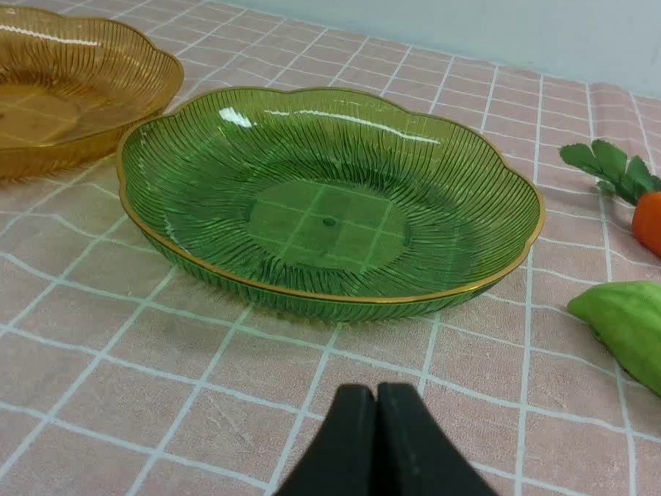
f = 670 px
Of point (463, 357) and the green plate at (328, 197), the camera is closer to point (463, 357).
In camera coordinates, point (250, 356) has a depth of 31.1 cm.
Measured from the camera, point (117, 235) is 37.9 cm away.
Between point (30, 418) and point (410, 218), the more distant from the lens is point (410, 218).
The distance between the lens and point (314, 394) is 29.6 cm.
